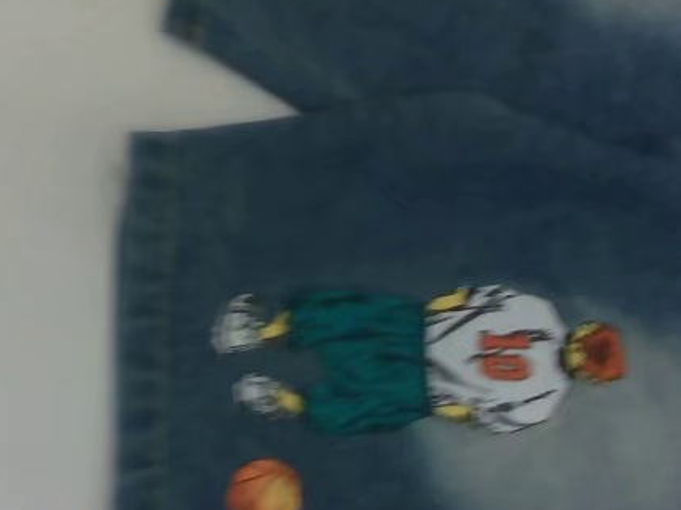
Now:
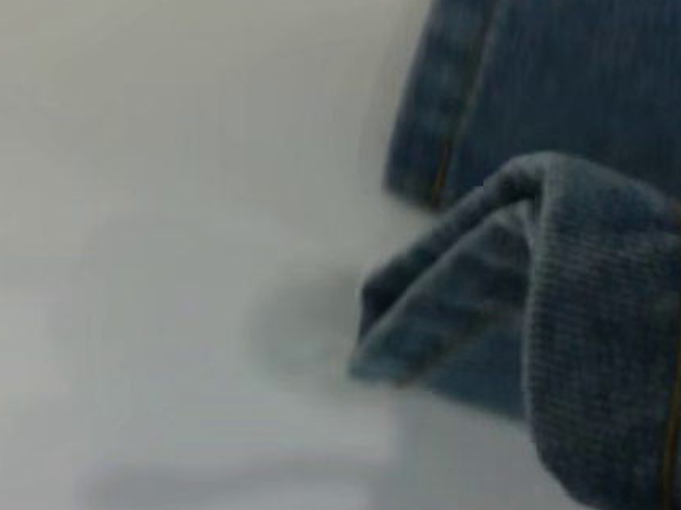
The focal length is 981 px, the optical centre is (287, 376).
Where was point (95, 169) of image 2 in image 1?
[55, 61]
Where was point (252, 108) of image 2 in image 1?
[148, 37]
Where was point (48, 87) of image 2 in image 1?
[28, 17]
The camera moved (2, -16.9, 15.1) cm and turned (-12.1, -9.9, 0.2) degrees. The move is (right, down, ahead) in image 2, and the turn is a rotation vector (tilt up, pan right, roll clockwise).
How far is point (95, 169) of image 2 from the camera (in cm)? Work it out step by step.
In image 1: (55, 61)
Lens distortion: small
Corrected for the turn = (55, 61) rotated by (12.1, 9.9, -0.2) degrees = (214, -175)
Disparity in y = -175 - 169 = -344 px
Pixels from centre = -175 - 376 = -551 px
Depth = (focal length * move down - pixels from centre * move ahead) / disparity = (981 * (-16.9) - (-551) * 15.1) / (-344) = (-16578.9 - (-8320.1)) / (-344) = -8258.8 / (-344) = 24.0 cm
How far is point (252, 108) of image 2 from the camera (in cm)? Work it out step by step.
In image 1: (148, 37)
Lens distortion: small
Corrected for the turn = (148, 37) rotated by (12.1, 9.9, -0.2) degrees = (312, -212)
Disparity in y = -212 - 108 = -320 px
Pixels from centre = -212 - 376 = -588 px
Depth = (focal length * move down - pixels from centre * move ahead) / disparity = (981 * (-16.9) - (-588) * 15.1) / (-320) = (-16578.9 - (-8878.8)) / (-320) = -7700.1 / (-320) = 24.1 cm
